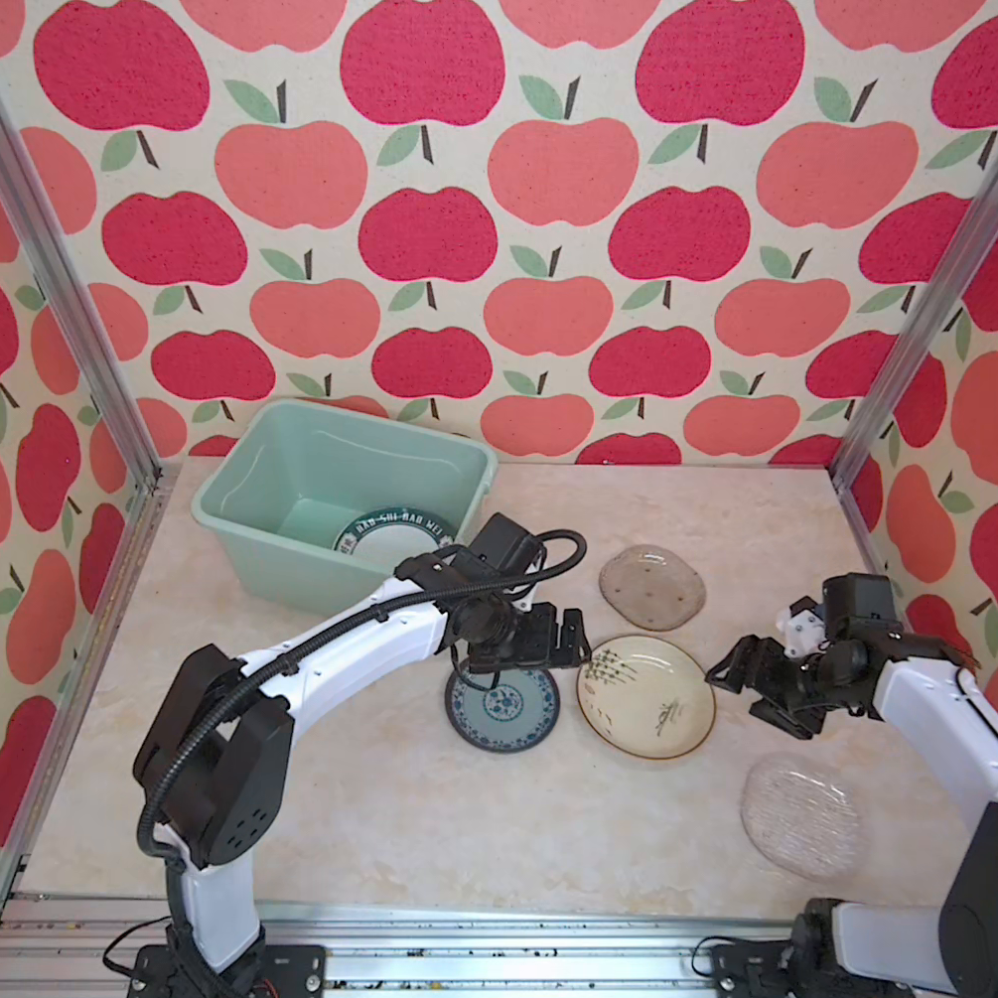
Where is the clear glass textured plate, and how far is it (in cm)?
(805, 816), 86.9 cm
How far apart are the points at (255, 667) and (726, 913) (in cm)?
62.0
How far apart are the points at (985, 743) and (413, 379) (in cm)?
86.0
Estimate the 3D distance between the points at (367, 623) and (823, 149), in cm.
81.1
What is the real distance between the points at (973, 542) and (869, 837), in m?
0.410
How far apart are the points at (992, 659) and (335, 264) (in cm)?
100.2
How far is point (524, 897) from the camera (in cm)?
81.2
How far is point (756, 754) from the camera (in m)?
0.915
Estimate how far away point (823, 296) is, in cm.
103.5
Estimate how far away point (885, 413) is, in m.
1.145
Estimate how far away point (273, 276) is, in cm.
100.5
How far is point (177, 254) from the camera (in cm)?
98.4
